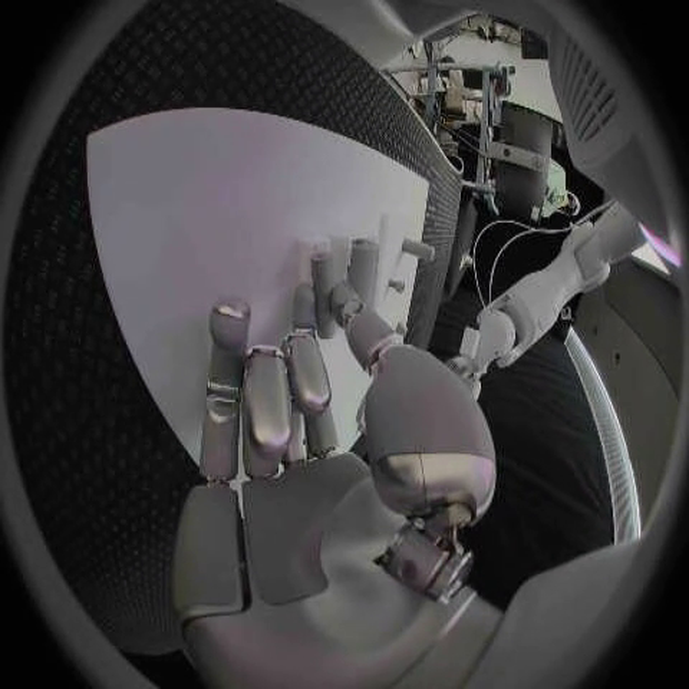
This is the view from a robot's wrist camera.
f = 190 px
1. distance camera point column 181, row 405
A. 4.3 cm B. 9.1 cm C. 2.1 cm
B.
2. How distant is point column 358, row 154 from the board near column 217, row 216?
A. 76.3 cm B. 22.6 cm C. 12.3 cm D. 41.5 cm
C.
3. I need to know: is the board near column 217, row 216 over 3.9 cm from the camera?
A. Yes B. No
A.
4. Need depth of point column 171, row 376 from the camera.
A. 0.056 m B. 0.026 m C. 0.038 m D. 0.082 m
D.
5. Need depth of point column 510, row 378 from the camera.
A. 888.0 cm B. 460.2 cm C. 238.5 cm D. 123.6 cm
D.
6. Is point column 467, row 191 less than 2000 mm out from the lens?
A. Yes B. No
A.
